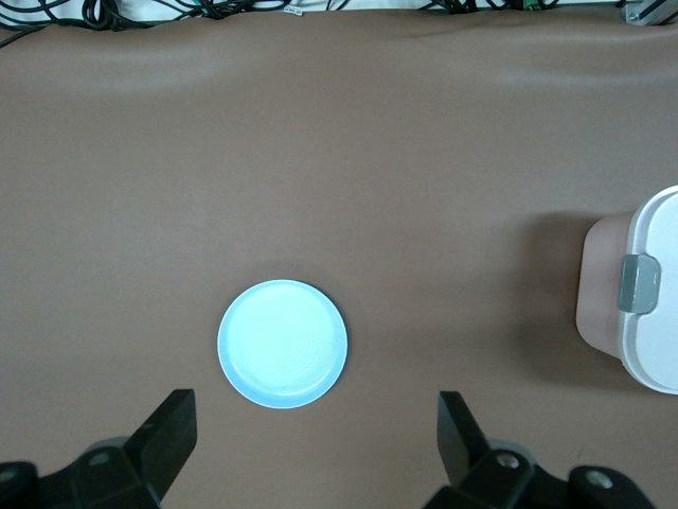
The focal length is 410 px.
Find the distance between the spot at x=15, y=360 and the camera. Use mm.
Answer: 605 mm
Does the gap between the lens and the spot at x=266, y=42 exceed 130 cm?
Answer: no
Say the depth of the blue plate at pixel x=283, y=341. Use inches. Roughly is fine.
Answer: 24 in
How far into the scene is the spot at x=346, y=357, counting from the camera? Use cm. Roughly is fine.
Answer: 61 cm
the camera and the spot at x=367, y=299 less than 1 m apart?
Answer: yes
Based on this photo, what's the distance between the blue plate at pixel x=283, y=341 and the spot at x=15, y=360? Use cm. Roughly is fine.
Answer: 40 cm
